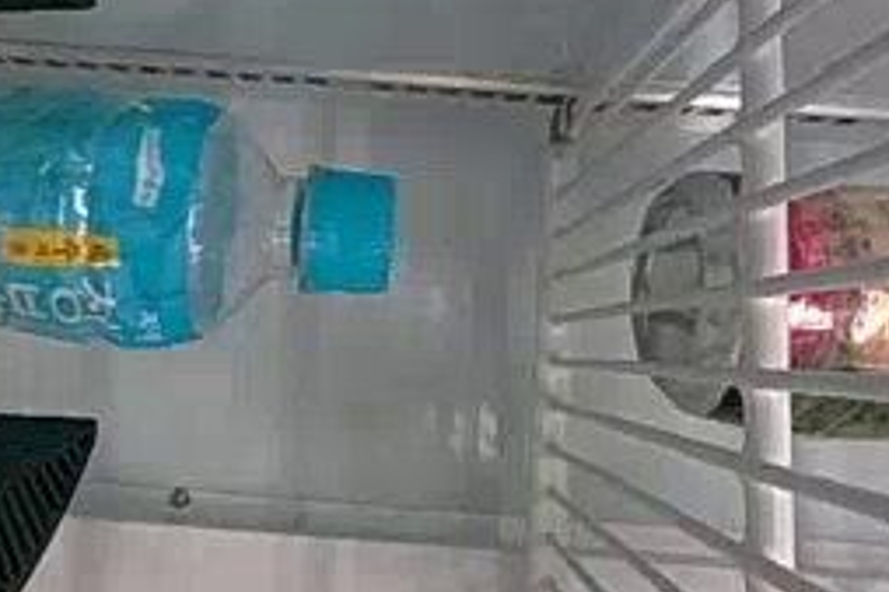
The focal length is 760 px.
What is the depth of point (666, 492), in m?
0.337
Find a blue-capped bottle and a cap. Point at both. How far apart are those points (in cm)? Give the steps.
Blue-capped bottle: at (85, 218), depth ≈ 16.0 cm
Cap: at (348, 197), depth ≈ 18.0 cm
Difference across the image ≈ 5.5 cm
Depth difference = 18.0 - 16.0 = 2.0 cm
Total distance = sqrt(difference across the image^2 + depth difference^2) = sqrt(5.5^2 + 2.0^2) = 5.9 cm
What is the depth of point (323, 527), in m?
0.328
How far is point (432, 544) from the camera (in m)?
0.312
